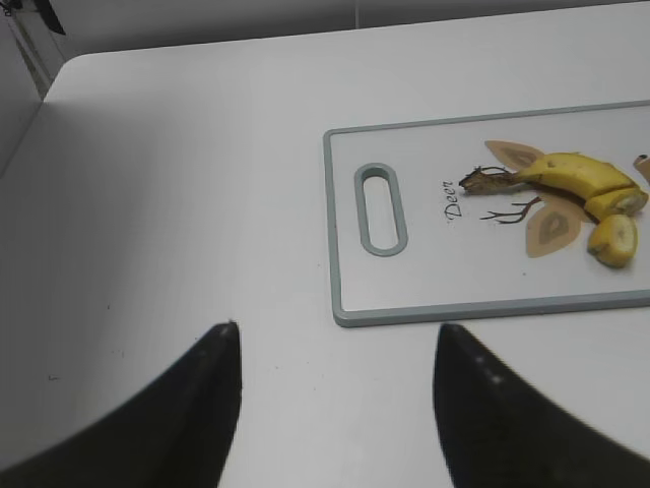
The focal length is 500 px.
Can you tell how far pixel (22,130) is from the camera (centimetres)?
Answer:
Roughly 56 cm
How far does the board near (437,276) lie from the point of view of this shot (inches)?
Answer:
Roughly 16 in
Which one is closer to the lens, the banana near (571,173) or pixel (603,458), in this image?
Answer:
Pixel (603,458)
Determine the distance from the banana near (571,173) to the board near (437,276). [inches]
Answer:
Roughly 6 in
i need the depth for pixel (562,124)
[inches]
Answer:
Roughly 20 in
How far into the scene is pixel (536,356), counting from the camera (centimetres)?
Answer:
Roughly 36 cm
